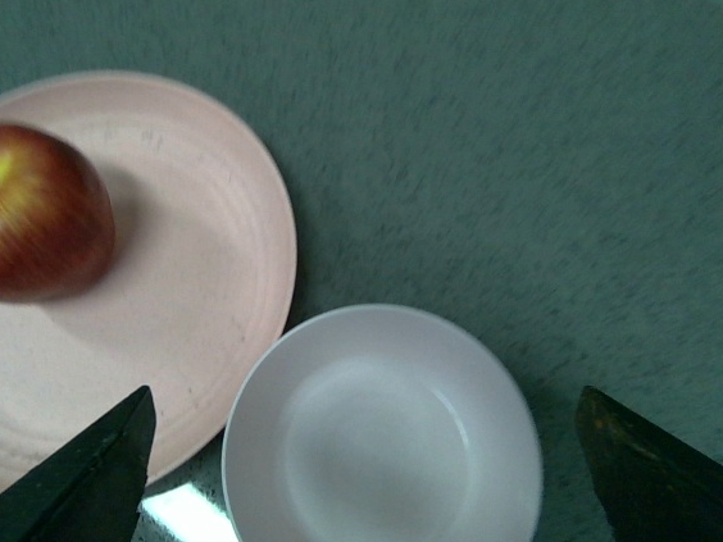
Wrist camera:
- Suppose a half-photo thumbnail must exclude the apple. Which half, right or left, should it show?
= right
- Suppose the picture is rotated 270 degrees clockwise. Is the apple then in the top or bottom half?
= bottom
